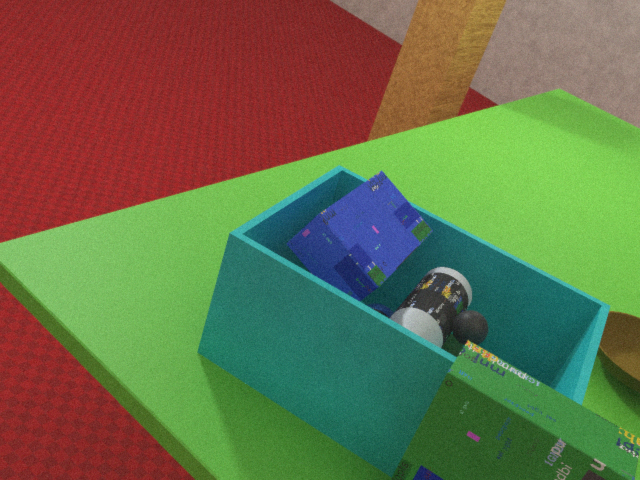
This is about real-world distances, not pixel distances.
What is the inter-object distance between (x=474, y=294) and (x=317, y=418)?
10.81 inches

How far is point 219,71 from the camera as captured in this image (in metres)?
3.786

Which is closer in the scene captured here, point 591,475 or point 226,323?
point 591,475

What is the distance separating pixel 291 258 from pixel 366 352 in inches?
9.96

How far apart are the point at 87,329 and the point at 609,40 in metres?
4.077

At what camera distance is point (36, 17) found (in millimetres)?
3662

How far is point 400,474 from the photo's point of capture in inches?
25.91

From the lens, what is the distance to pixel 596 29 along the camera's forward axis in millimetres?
4189

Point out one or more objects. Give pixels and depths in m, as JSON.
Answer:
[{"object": "ball", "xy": [470, 327], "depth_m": 0.766}]

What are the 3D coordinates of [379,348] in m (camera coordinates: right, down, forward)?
(0.059, 0.107, 0.696)

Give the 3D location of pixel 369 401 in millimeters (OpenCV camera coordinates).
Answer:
(51, 166, 726)

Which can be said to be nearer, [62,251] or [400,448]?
[400,448]

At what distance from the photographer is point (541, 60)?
448.2cm

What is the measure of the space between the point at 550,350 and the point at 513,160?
836mm

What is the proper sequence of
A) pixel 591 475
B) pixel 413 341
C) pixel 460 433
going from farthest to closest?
pixel 413 341 > pixel 460 433 > pixel 591 475

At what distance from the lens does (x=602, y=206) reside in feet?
5.138

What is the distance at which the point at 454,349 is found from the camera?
844mm

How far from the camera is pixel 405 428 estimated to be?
71.7 centimetres
